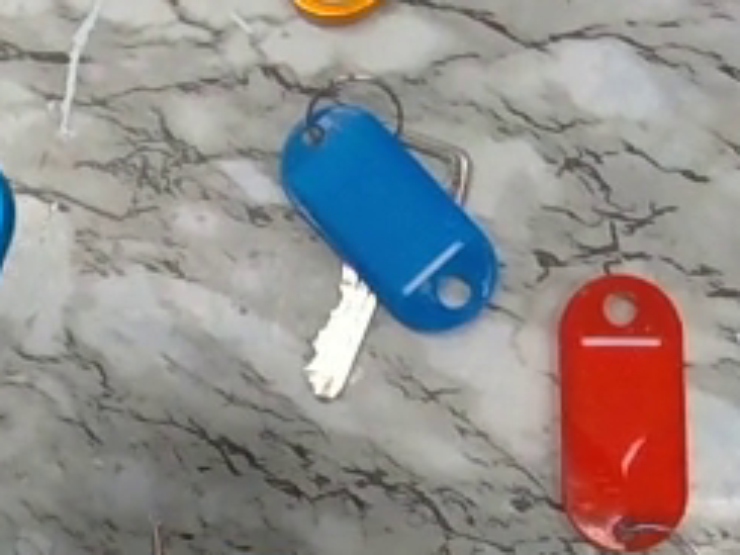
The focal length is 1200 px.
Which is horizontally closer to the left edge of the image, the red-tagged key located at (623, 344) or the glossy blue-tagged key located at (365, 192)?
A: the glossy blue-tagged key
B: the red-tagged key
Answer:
A
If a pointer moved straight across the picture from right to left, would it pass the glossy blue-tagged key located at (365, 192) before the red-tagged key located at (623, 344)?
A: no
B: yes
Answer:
A
